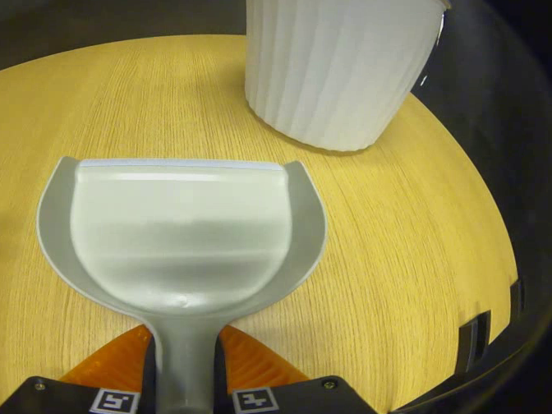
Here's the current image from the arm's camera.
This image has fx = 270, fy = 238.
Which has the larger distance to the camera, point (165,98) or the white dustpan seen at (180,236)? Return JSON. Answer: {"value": "point (165,98)"}
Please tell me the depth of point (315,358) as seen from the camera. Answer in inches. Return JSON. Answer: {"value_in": 5.9}
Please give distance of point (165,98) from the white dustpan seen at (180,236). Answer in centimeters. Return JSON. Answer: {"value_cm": 19.0}
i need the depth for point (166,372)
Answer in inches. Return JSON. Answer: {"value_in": 3.4}
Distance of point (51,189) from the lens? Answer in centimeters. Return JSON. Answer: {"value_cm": 12.4}
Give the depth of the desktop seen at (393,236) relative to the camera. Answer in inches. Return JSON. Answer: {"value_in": 8.8}
